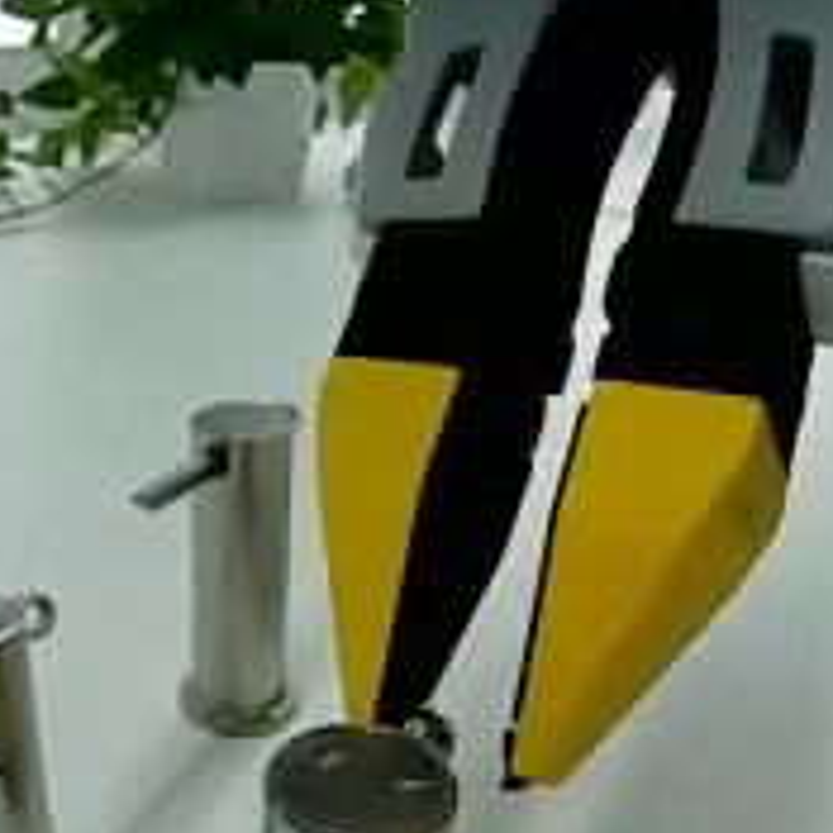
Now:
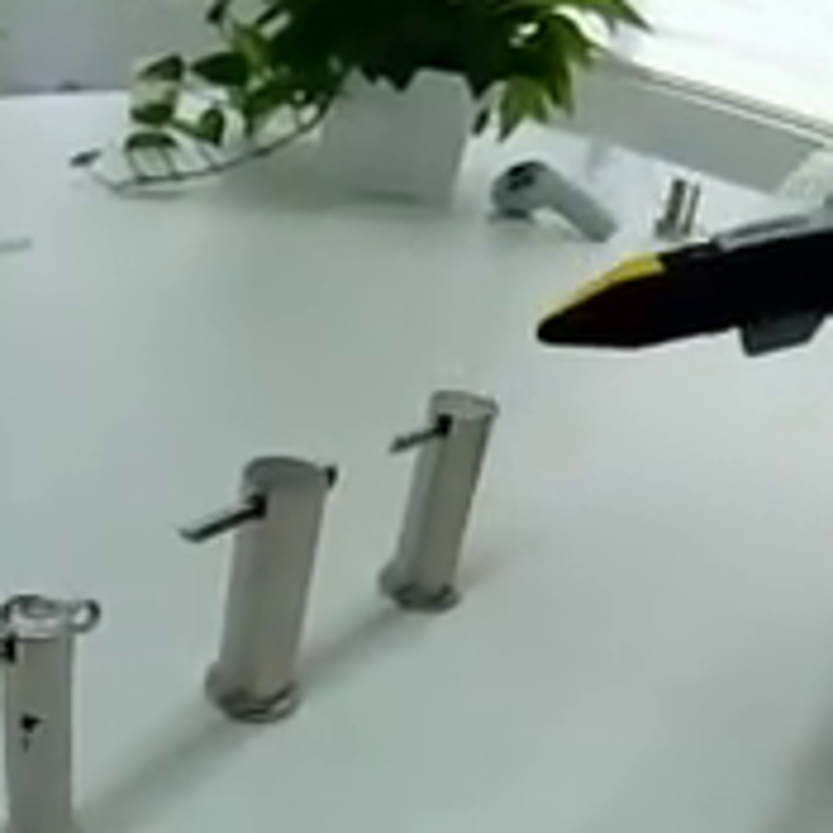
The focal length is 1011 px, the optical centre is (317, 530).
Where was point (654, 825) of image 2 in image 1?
[735, 758]
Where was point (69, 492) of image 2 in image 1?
out of view
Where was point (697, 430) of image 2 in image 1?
hidden
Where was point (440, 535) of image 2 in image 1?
hidden
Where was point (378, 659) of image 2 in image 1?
hidden
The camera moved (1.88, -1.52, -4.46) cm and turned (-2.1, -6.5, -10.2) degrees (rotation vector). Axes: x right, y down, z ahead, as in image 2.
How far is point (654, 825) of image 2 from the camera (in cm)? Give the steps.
Same point in image 1: (735, 758)
Lens distortion: too large to triangulate
Depth by eye ≈ 24.2 cm
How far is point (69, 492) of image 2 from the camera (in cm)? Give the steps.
Same point in image 1: out of view, so can't triangulate
Depth by eye ≈ 34.0 cm
